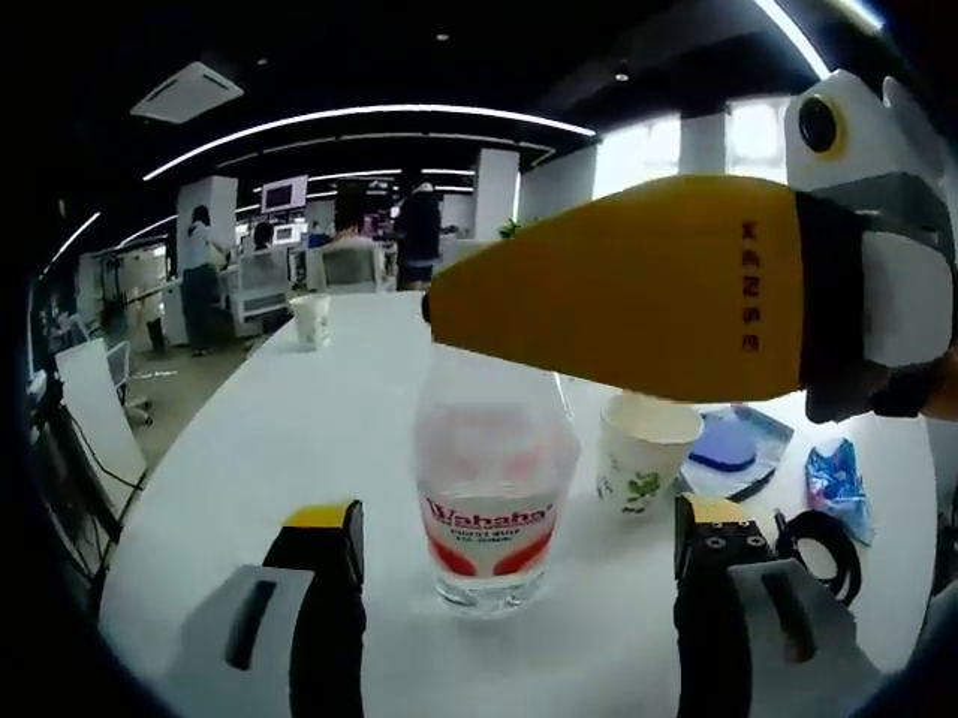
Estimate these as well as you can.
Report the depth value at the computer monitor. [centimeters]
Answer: The camera is 216.3 cm from the computer monitor.
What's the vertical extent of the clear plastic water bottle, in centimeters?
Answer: Its top is 14.4 cm up.
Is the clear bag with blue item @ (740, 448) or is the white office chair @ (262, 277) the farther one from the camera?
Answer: Probably the white office chair.
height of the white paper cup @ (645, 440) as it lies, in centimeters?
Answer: Its top is 7.6 cm up.
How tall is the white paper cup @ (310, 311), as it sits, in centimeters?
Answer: I'd say 8.1 cm.
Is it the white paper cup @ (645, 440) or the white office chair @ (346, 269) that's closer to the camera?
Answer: The white paper cup is closest.
